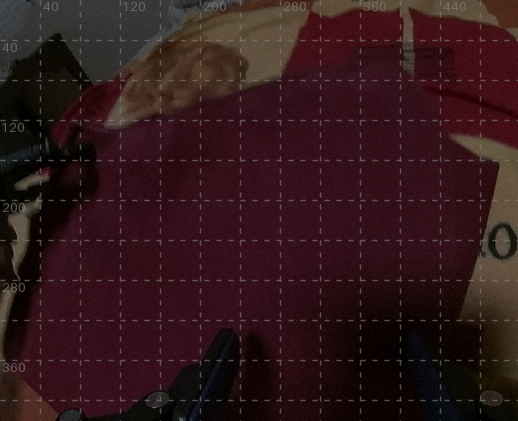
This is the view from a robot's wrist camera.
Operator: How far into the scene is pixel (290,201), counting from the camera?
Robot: 0.161m
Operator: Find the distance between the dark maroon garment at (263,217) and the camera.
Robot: 0.167m
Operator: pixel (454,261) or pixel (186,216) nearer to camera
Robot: pixel (454,261)
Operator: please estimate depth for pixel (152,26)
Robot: 1.271m
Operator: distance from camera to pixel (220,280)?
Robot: 0.166m
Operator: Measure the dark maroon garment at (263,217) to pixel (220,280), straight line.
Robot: 0.040m
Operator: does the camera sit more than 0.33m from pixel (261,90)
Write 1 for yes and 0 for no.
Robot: 0
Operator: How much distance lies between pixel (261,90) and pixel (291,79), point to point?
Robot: 0.020m
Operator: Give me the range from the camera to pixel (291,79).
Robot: 0.188m
